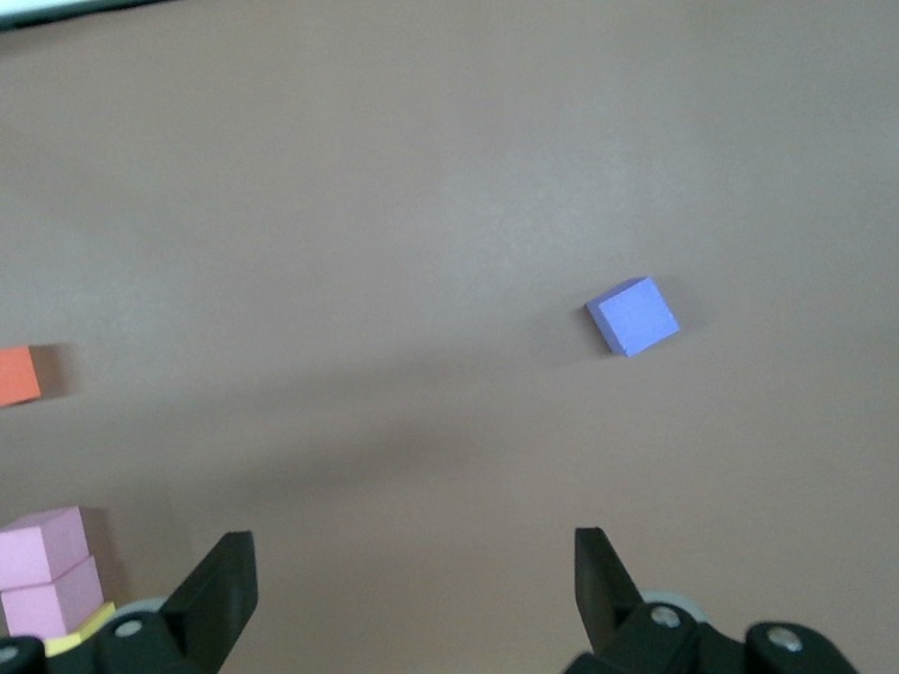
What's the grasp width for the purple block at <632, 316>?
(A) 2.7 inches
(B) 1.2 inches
(A)
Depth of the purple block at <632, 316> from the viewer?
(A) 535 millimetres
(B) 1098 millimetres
(A)
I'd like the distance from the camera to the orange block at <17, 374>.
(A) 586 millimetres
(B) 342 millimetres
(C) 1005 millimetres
(A)
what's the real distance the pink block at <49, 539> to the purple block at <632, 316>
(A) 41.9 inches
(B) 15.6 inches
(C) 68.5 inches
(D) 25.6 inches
(D)
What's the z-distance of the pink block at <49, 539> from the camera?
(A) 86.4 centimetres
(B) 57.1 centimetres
(B)
